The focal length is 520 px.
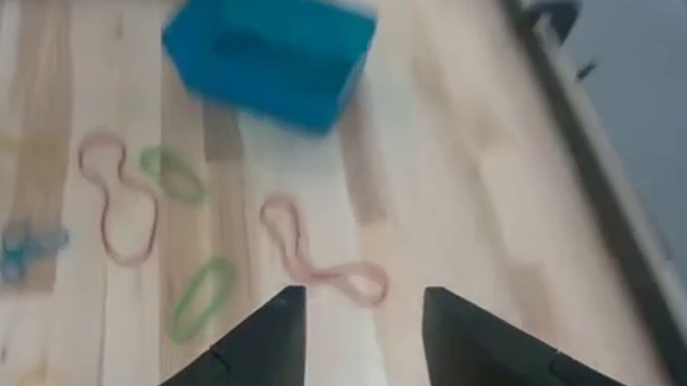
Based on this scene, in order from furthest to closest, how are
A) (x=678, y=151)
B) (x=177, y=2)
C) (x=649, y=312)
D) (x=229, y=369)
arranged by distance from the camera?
(x=678, y=151) > (x=177, y=2) > (x=649, y=312) > (x=229, y=369)

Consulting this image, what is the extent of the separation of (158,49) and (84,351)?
13.11 inches

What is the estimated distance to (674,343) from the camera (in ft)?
1.417

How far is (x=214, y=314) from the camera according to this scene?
422 mm

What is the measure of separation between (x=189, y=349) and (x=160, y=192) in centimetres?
15.3

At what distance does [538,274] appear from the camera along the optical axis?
466 millimetres

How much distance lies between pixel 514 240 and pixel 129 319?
0.342 m

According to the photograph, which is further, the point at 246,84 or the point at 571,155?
the point at 571,155

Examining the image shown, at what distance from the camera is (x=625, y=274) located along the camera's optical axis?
18.59 inches

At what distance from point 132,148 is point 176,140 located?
0.042 meters

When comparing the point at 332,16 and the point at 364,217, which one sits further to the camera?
the point at 332,16

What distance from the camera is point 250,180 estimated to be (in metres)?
0.492

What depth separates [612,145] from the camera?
0.543 meters

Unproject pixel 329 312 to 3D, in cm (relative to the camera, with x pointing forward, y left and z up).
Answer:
(43.1, 1.3, -10.0)

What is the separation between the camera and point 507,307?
44.7 cm

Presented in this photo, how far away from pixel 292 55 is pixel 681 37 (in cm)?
194.3

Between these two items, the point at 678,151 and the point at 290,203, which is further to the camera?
the point at 678,151

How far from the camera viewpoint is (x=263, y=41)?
0.580 m

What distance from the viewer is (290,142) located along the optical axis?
519 millimetres

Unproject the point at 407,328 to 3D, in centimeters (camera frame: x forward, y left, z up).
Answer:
(43.0, -5.2, -11.3)

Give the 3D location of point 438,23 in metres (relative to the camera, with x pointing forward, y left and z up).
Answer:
(0.626, -0.110, 0.198)

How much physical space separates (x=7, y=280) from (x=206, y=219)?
0.173 metres

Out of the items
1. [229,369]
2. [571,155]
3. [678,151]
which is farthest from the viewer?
[678,151]
